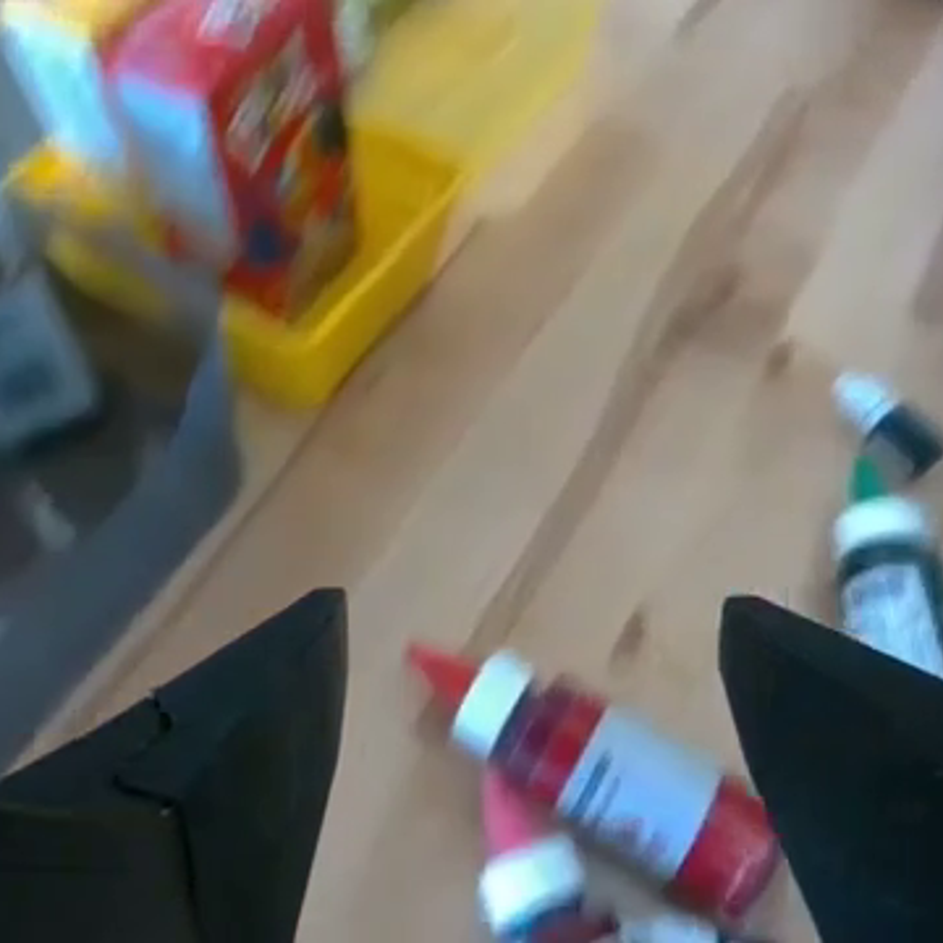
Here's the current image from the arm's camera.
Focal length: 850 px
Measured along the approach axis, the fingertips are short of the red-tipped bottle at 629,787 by 9 cm.
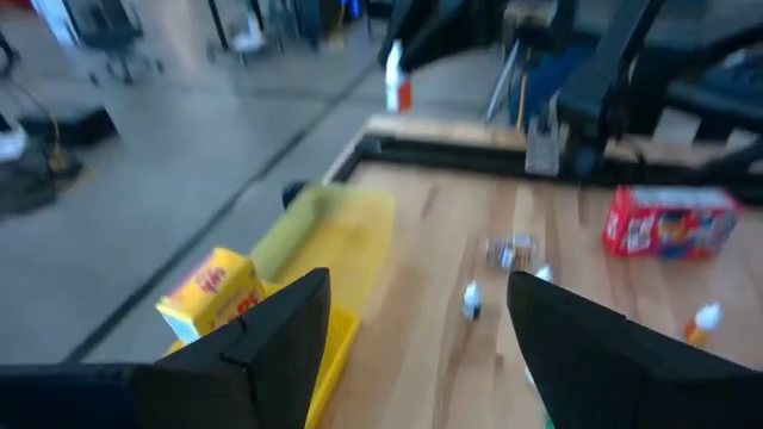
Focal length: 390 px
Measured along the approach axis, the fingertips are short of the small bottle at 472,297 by 26 cm.
